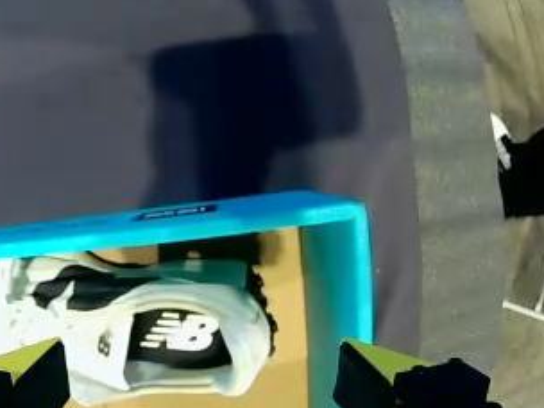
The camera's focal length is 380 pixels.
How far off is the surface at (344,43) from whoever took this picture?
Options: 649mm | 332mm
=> 332mm
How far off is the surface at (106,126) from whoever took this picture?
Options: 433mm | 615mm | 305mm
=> 305mm
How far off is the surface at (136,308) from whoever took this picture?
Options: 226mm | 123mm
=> 226mm
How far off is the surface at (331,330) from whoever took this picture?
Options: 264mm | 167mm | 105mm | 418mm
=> 264mm
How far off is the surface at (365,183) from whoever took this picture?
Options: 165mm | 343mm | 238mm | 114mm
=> 343mm
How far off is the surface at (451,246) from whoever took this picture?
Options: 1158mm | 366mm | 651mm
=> 366mm
